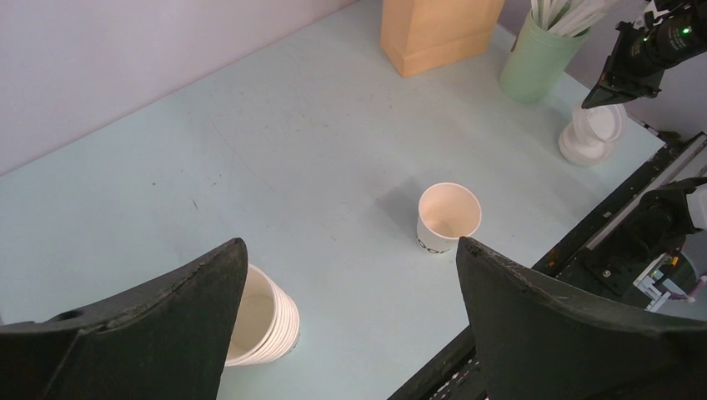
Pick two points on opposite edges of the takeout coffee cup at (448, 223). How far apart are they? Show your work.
Actual size ≈ 9.9 cm
Opposite edges: (448, 182), (448, 250)
Apparent size = 250 − 182 = 68 px
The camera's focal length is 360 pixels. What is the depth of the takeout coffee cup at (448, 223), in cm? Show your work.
Distance from the camera = focal length × actual size ÷ apparent size = 360 × 9.9 ÷ 68 = 52.4 cm
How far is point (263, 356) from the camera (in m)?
0.352
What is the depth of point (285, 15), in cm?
78.3
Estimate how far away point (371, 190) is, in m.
0.639
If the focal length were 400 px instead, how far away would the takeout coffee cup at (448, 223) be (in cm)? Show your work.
Distance from the camera = focal length × actual size ÷ apparent size = 400 × 9.9 ÷ 68 = 58.2 cm
